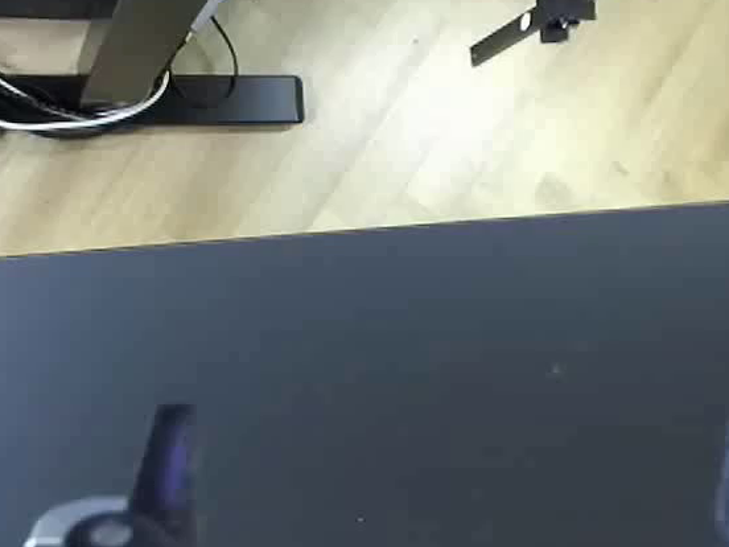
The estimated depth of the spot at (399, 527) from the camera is 28 inches.
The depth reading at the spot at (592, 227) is 31 inches.
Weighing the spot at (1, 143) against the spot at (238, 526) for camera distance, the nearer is the spot at (238, 526).
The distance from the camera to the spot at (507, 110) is 66 inches.
